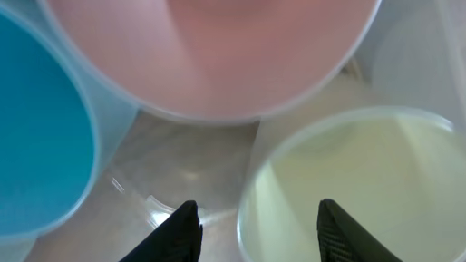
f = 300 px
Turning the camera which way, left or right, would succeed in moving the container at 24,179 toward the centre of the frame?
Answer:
left
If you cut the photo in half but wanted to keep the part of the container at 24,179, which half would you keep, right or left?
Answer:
left
